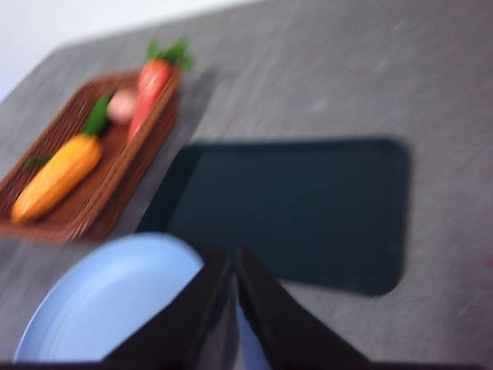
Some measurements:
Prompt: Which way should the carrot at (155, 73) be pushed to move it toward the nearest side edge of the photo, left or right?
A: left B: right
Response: A

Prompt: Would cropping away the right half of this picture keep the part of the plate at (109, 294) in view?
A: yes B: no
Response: A

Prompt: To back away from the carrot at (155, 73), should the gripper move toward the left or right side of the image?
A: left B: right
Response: B

